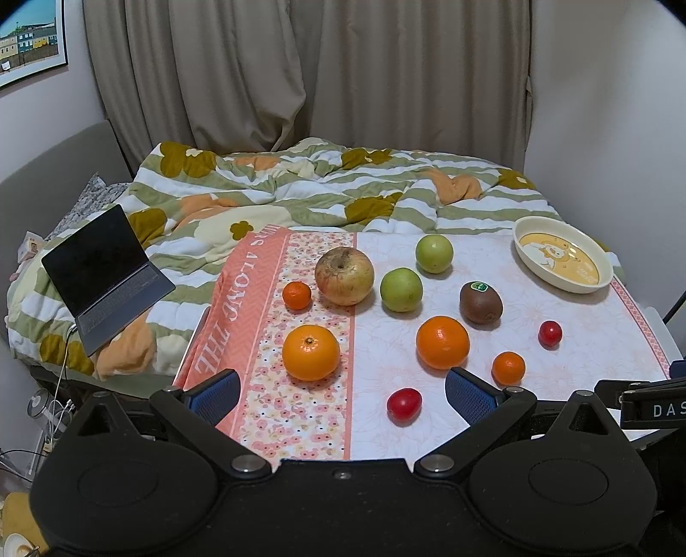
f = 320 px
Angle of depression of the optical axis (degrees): 41°
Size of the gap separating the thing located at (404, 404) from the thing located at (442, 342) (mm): 36 mm
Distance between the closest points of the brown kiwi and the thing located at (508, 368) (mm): 55 mm
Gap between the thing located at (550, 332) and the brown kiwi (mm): 57 mm
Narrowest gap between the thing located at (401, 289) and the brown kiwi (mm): 49 mm
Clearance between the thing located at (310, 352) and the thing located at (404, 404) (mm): 61 mm
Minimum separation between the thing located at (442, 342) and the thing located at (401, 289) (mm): 45 mm
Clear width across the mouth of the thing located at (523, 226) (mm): 191 mm
